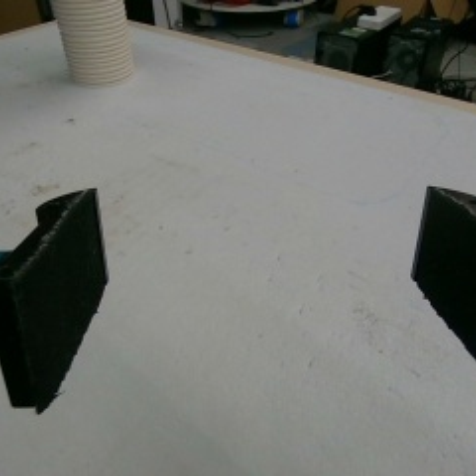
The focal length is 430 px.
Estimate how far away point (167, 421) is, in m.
0.191
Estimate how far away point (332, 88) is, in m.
0.457
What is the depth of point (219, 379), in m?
0.205
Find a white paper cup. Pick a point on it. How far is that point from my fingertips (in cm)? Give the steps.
Where the fingertips would meet: pixel (260, 262), depth ≈ 11.2 cm
White paper cup: pixel (98, 24), depth ≈ 43.7 cm
Forward = object depth − fingertip depth = 43.7 − 11.2 = 32.5 cm
Right of the fingertips ≈ -13.9 cm
Down from the fingertips ≈ -22.3 cm
Total distance = √(forward² + right² + down²) = √(32.5² + (-13.9)² + (-22.3)²) = 41.8 cm
